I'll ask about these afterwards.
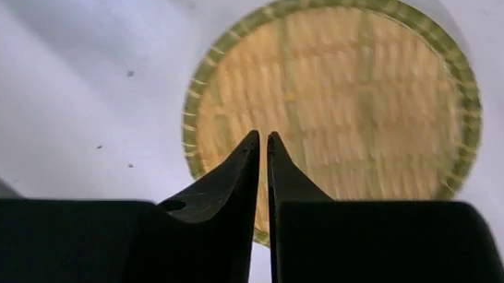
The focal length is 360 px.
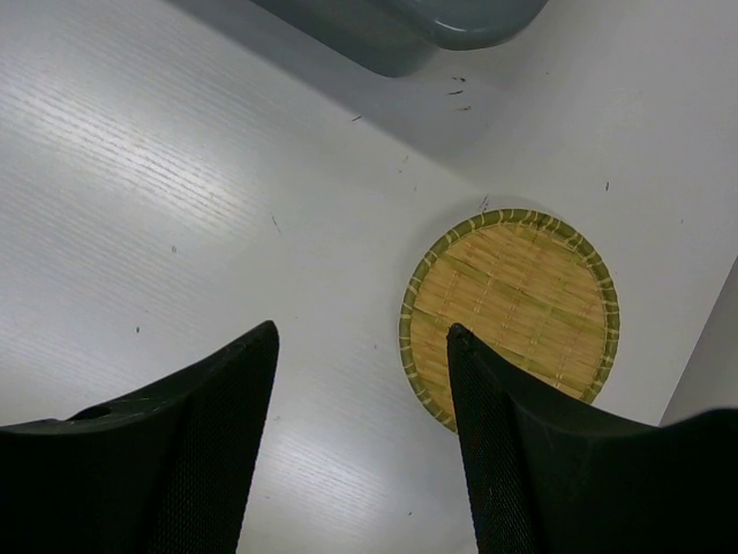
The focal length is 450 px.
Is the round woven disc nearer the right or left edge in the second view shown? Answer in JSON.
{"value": "right"}
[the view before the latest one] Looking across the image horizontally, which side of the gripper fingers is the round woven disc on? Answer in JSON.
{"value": "right"}
